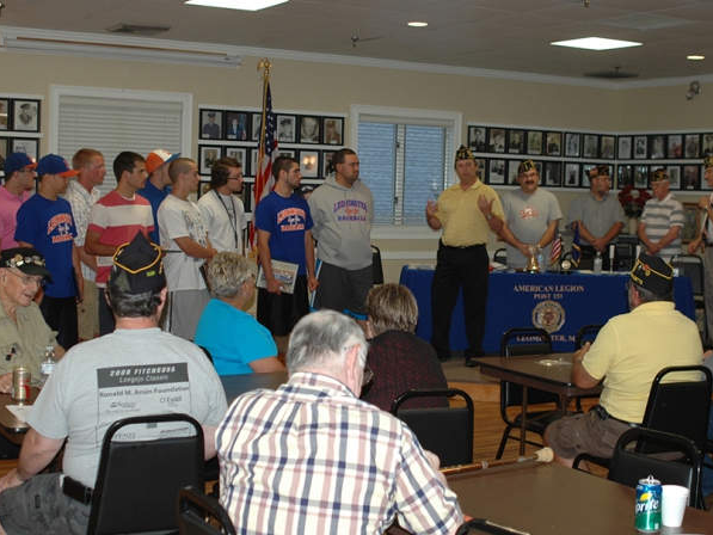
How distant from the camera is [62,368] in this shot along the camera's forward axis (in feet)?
9.18

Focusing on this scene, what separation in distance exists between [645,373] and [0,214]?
447 cm

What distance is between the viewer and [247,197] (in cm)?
1024

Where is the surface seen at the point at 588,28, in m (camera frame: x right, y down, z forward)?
(2.08, -2.15, 8.22)

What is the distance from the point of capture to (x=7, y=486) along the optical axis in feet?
10.2

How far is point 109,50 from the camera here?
9.31 meters

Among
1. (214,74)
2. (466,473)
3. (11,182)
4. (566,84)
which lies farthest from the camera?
(566,84)

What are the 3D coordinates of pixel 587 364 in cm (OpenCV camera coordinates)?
(101, 43, 403)

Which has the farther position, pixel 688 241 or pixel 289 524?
pixel 688 241

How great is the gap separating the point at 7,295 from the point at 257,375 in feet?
3.76

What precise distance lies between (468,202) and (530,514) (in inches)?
231

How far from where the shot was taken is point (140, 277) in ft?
9.88

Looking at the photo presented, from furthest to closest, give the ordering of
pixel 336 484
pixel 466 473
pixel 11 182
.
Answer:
1. pixel 11 182
2. pixel 466 473
3. pixel 336 484

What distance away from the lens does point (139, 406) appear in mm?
2858

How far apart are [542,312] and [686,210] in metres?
4.19

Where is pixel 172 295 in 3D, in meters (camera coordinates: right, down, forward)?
(-1.34, 0.20, 6.75)

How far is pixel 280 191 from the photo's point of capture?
732cm

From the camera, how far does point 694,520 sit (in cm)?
245

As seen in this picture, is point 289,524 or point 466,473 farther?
point 466,473

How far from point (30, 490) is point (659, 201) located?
7859mm

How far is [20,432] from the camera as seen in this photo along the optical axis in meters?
3.11

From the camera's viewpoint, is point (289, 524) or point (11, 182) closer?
point (289, 524)

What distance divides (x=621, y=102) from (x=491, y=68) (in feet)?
7.26
